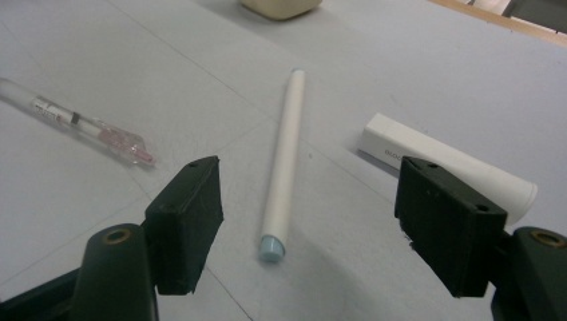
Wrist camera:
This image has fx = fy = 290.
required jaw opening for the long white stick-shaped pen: 1.4 centimetres
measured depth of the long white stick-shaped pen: 16.7 centimetres
